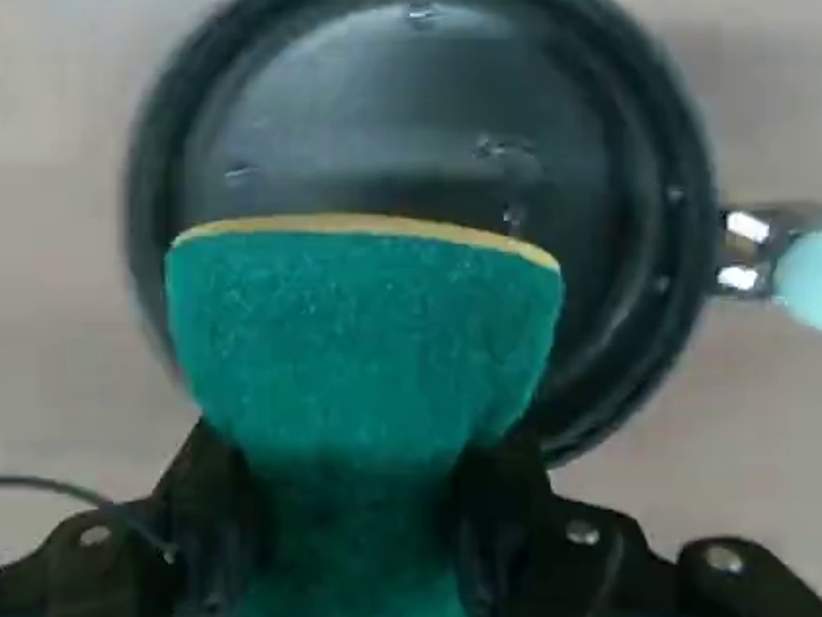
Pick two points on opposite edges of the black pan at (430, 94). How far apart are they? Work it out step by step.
Physical size ~ 15.9 cm
Edge pixels: (148, 97), (713, 257)
Size in pixels = sqrt((713 - 148)**2 + (257 - 97)**2) = 587 px
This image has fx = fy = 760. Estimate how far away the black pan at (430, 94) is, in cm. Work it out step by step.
Depth = focal length * physical size / size in pixels = 760 * 15.9 / 587 = 20.6 cm
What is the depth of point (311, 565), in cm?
12.3
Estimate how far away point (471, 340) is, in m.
0.122
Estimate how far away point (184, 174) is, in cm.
22.4
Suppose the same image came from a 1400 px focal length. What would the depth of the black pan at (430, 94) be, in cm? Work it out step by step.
Depth = focal length * physical size / size in pixels = 1400 * 15.9 / 587 = 37.9 cm
